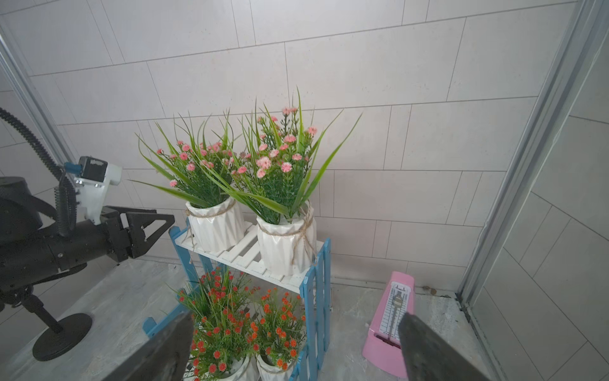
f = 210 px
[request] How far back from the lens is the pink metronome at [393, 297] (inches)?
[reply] 15.7 inches.
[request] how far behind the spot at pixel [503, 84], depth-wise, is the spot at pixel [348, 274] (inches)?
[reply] 11.2 inches.
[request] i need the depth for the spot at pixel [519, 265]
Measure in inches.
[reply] 16.7 inches.
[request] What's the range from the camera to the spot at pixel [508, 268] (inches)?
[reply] 17.7 inches.
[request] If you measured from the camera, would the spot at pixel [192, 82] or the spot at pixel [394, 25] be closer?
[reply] The spot at pixel [394, 25].
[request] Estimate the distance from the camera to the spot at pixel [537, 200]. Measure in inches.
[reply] 15.4 inches.
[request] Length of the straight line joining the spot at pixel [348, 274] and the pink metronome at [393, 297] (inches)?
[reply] 10.5 inches.
